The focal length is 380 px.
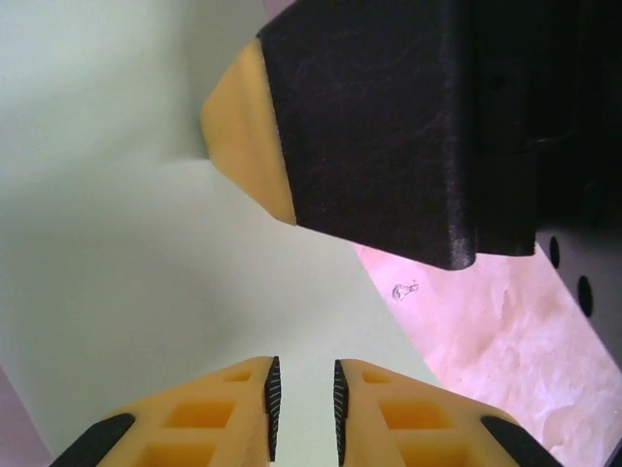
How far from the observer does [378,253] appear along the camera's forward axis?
0.141 metres

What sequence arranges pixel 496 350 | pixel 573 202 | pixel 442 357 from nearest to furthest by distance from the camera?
1. pixel 573 202
2. pixel 442 357
3. pixel 496 350

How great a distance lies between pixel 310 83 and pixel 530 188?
4.1cm

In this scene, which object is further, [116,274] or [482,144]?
[116,274]

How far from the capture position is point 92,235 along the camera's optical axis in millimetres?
91

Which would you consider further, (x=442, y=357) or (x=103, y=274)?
(x=442, y=357)

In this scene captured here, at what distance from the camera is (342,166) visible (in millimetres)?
69

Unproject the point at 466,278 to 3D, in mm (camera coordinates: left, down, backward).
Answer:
(-72, 19, -170)

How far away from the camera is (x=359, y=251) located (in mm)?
136

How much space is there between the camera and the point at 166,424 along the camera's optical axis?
6.4 cm

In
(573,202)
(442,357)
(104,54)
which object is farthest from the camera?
(442,357)

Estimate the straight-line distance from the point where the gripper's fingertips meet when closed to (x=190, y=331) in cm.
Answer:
3.5

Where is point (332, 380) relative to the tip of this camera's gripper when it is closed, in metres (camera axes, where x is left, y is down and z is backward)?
(-0.009, 0.016, -0.040)

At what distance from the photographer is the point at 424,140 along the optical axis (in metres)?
0.062

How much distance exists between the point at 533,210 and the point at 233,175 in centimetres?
6.3

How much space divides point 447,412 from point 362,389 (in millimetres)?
16

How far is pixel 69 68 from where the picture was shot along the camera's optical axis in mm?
87

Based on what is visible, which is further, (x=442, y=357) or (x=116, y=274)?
(x=442, y=357)

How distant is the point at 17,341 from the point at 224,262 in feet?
0.168

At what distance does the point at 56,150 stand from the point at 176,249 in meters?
0.036

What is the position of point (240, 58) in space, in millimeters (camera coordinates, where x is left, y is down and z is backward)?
(11, -32, -68)

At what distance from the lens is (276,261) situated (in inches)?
4.67

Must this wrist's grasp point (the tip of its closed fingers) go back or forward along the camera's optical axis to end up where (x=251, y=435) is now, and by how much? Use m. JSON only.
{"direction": "back", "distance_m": 0.031}

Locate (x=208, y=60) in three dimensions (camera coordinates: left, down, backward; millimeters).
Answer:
(26, -48, -103)

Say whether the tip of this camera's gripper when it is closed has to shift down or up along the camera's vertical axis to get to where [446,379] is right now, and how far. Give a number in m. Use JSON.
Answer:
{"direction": "down", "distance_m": 0.029}

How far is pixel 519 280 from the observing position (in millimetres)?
194
